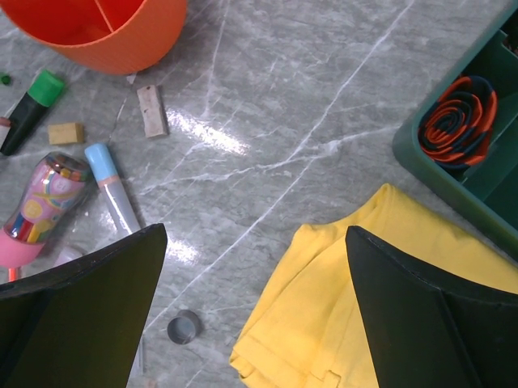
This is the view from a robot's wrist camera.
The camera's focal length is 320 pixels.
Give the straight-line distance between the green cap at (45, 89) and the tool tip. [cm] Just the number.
33.0
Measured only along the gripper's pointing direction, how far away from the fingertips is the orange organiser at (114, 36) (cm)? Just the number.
18.0
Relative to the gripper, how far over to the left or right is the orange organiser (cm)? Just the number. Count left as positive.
11.9
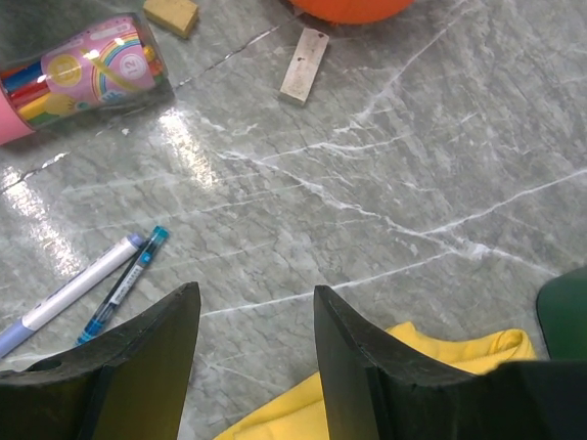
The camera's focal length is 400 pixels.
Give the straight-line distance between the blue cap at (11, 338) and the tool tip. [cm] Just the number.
20.2
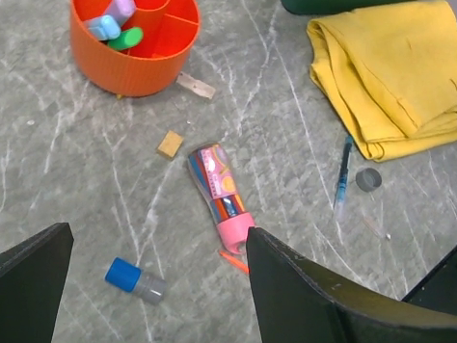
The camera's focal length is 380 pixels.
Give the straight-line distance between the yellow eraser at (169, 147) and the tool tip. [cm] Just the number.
32.7
